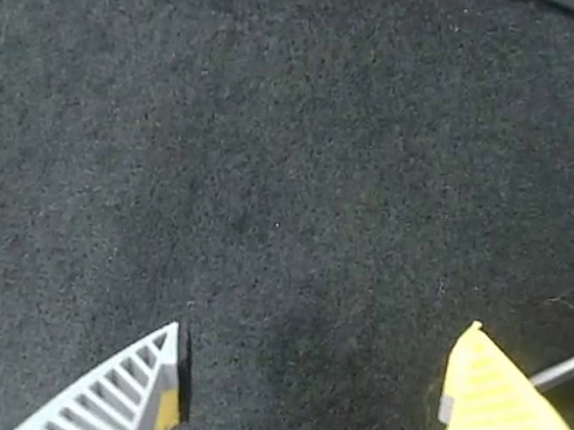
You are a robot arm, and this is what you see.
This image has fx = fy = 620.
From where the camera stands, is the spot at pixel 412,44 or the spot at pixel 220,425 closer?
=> the spot at pixel 220,425
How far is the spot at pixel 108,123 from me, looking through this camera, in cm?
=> about 17.5 centimeters
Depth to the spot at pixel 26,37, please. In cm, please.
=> about 18.0 centimeters
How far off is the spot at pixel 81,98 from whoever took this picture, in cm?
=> about 17.7 centimeters
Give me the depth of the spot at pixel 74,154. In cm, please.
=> about 17.3 centimeters
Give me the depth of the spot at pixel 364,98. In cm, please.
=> about 18.1 centimeters
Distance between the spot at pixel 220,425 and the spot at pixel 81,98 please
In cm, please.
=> about 10.0 centimeters
